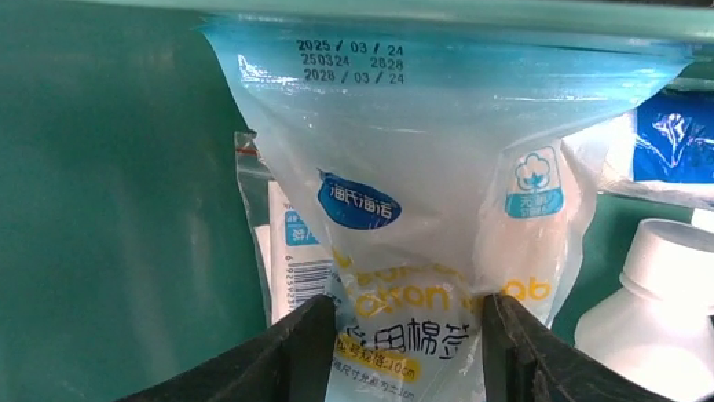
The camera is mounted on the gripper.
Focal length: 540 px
**Pushing the white bottle seen at (648, 333) in a straight line until it touches the blue-white pouch seen at (413, 147): which way does the white bottle seen at (648, 333) travel in the camera's view, right or left?**
left

**If the column index for the white bottle seen at (648, 333) were accidentally copied from the blue-white pouch seen at (413, 147), would it be too small or too large, with columns numbered left to right?**
too small

**Which of the blue-white pouch seen at (413, 147) or the white bottle seen at (648, 333) sits with a smaller gap to the image's upper border?**
the blue-white pouch

